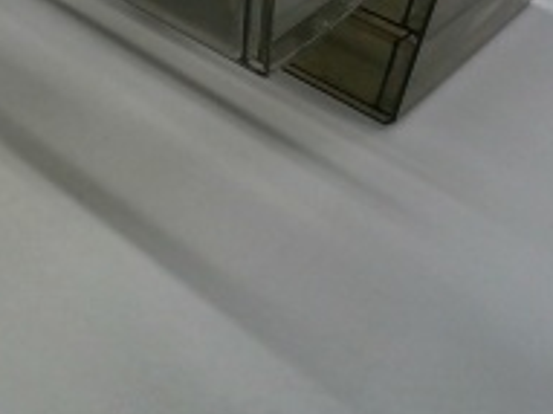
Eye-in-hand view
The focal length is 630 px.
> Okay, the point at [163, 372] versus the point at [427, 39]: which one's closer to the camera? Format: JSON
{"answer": "point at [163, 372]"}
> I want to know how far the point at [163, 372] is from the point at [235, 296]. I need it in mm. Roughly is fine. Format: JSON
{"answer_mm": 32}
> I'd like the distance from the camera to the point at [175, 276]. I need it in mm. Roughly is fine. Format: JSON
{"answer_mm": 182}
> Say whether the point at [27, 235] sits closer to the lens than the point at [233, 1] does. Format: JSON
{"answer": false}
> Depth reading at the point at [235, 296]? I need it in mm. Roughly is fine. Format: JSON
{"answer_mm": 180}
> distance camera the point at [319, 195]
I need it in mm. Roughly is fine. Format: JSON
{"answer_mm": 213}
